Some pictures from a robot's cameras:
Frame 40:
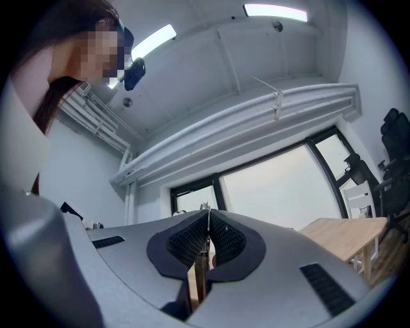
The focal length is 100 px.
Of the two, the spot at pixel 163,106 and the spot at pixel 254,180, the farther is the spot at pixel 163,106.
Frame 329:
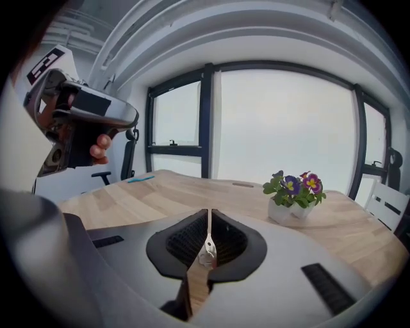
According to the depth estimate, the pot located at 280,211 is 0.22 m from the camera.
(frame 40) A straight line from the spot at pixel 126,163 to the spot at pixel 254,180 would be 2.53 m long.
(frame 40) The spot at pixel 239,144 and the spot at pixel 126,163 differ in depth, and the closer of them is the spot at pixel 239,144.
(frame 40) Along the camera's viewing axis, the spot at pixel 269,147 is 1.18 m out.
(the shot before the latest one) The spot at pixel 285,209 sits 1.00 m from the camera.
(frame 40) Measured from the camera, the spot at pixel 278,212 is 1.03 m away.
